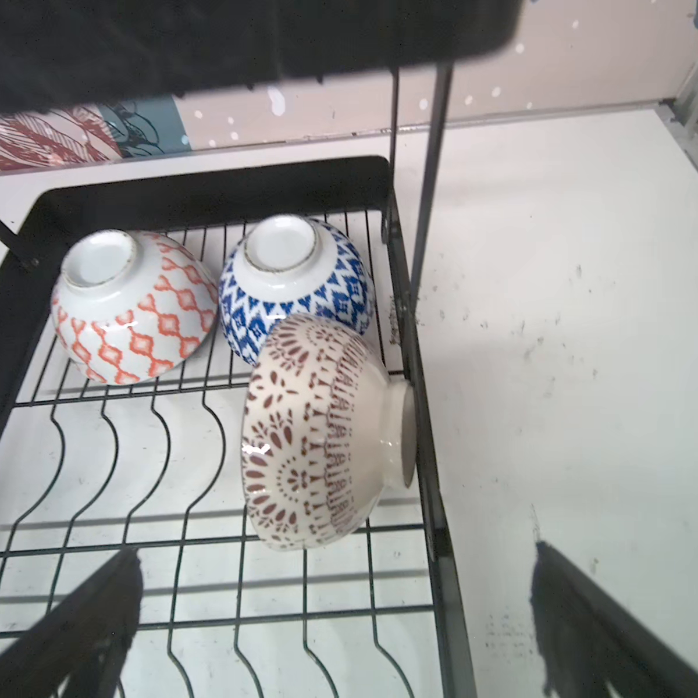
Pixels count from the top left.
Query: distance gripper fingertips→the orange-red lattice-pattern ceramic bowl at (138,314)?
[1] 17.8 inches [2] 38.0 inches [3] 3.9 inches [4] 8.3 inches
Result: [4]
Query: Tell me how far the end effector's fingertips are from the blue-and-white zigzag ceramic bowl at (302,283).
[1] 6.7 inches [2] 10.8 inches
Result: [1]
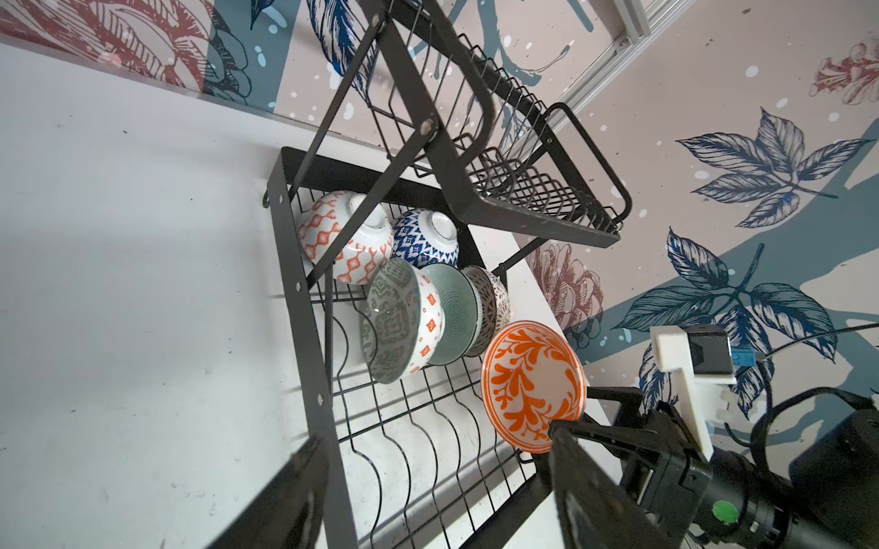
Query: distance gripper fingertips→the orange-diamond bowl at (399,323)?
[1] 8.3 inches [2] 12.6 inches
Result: [1]
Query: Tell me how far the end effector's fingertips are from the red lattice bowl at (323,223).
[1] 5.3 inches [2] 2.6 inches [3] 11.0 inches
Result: [3]
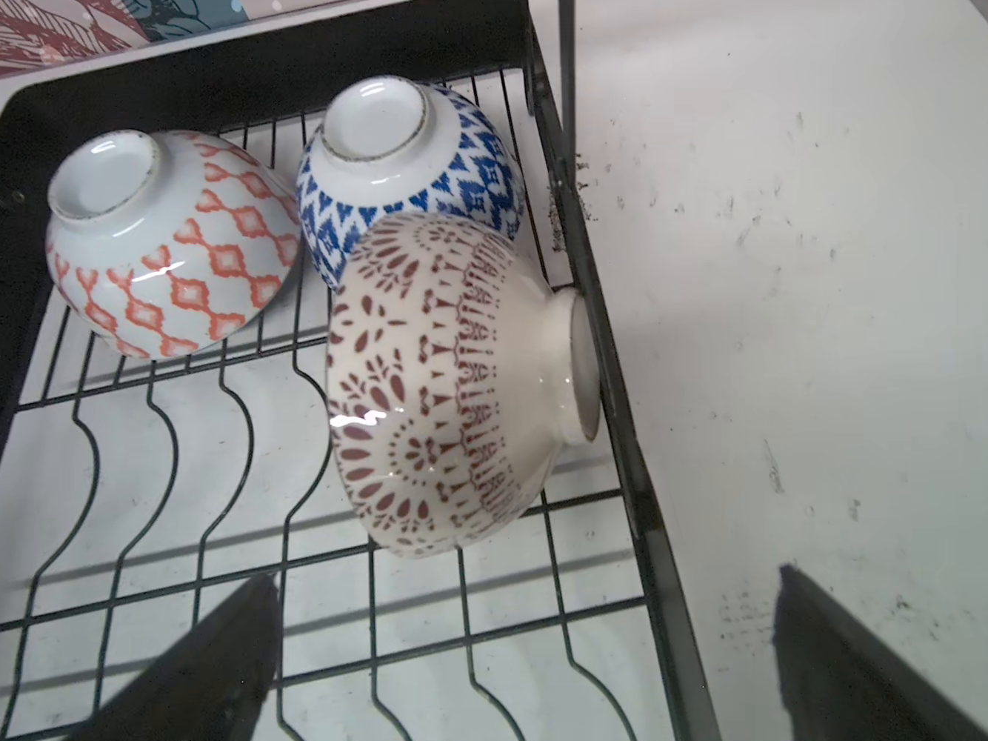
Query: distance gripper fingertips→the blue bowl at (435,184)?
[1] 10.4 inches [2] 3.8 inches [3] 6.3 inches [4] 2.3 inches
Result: [3]
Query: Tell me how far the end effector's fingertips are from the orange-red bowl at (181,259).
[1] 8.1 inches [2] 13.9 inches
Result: [1]
